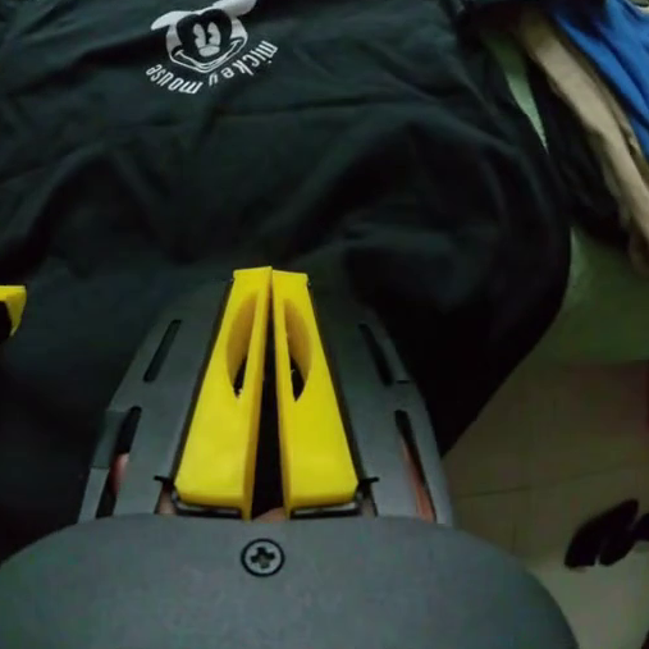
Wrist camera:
Which lies at a shorter distance from the camera: the point at [141, 586] or the point at [168, 50]? Reply in plain English. That's the point at [141, 586].
Which lies at a shorter distance from the camera: the point at [501, 214] or the point at [234, 42]? Reply in plain English. That's the point at [501, 214].
How long would a straight line from the point at [168, 50] to the point at [297, 211] be, in centimetres? Reply in plain English. Roughly 22.3 cm.
Could you tell me how far apart the point at [501, 214] and the point at [234, 42] really are, in centimetres? Reply in plain English. About 27.7 cm, straight-line.
Can you estimate how far the point at [73, 191] is from the point at [141, 586], in centimetres? Reply in plain English. Approximately 29.2 cm.
Can you tell how far the point at [73, 191] is from the camera, in centimetres? Reply in plain English. I'd estimate 22.6 cm.
